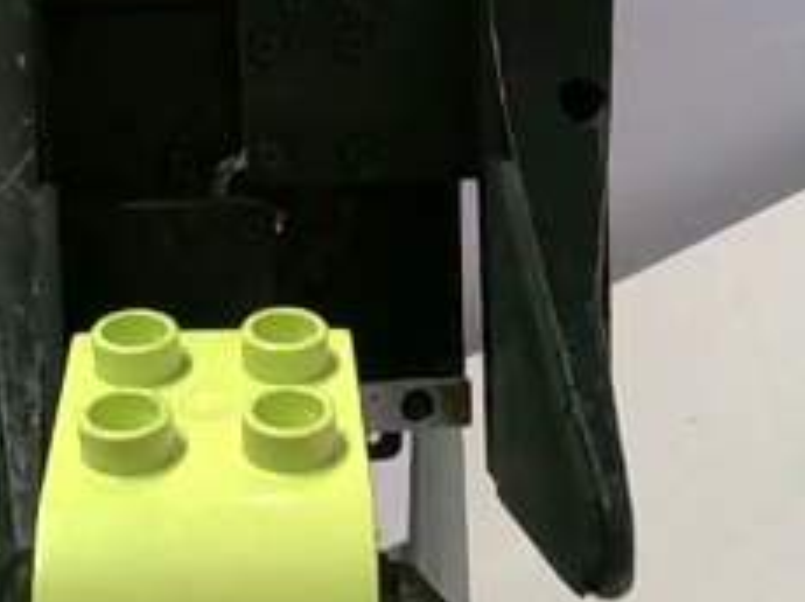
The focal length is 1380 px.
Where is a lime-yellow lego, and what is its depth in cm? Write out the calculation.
Position in the image: (211, 516)
Edge pixels: (40, 535), (376, 535)
Apparent span = 376 − 40 = 336 px
Actual span ≈ 3.1 cm
Distance = focal length × actual span ÷ apparent span = 1380 × 3.1 ÷ 336 = 12.7 cm
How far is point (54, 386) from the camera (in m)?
0.177
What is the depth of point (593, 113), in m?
0.210
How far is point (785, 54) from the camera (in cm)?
78.3
